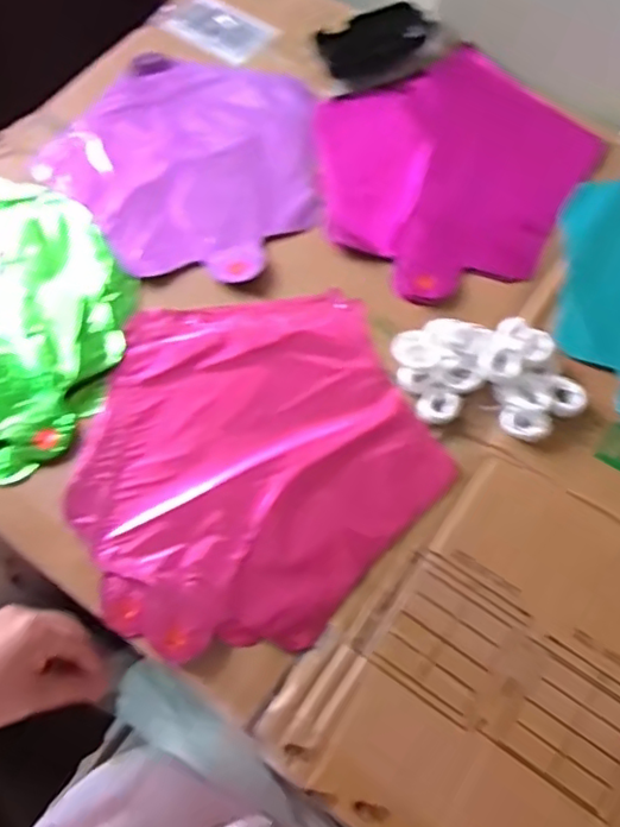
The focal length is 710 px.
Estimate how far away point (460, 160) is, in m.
0.590
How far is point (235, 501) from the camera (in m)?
0.485
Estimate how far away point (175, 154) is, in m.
0.590
